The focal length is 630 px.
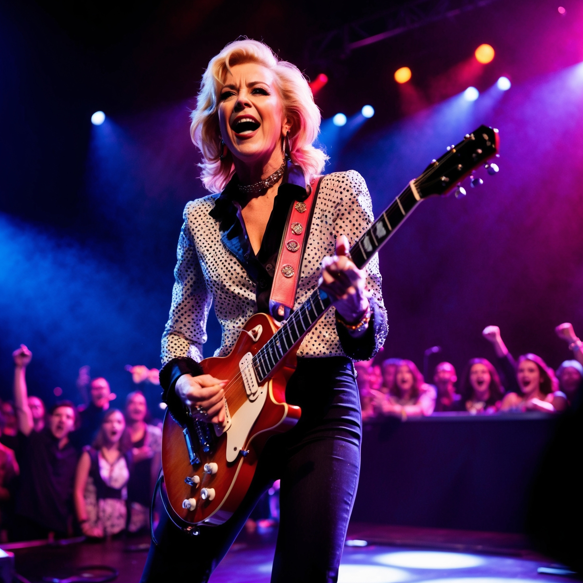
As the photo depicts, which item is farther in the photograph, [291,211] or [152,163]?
[152,163]

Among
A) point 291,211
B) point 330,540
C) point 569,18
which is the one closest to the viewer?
point 330,540

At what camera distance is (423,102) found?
38.3ft

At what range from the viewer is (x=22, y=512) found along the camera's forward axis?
24.2 ft

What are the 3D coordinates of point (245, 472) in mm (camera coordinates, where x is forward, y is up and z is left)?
(2066, -596, 152)

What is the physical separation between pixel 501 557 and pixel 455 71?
8.34 meters

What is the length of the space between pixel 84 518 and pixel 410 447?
160 inches

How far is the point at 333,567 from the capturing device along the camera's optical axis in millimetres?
1843

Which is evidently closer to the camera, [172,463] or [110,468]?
[172,463]

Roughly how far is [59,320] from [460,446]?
265 inches

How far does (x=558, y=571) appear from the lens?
5376mm

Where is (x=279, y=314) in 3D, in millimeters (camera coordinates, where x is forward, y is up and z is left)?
(2205, -80, 42)

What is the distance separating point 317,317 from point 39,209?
9452 mm

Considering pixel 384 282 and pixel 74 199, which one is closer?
pixel 74 199

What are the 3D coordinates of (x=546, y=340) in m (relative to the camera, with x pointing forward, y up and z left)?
(12.30, -0.95, -5.01)

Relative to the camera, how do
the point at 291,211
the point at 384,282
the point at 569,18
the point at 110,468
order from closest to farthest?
the point at 291,211
the point at 110,468
the point at 569,18
the point at 384,282

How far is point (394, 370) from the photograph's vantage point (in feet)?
31.0

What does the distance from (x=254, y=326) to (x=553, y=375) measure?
7.26m

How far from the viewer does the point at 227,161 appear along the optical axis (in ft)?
9.27

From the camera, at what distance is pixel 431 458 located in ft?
24.8

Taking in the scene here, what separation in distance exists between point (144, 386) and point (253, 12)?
6121mm

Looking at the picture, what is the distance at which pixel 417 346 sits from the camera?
13.2 meters

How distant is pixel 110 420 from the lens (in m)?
7.97
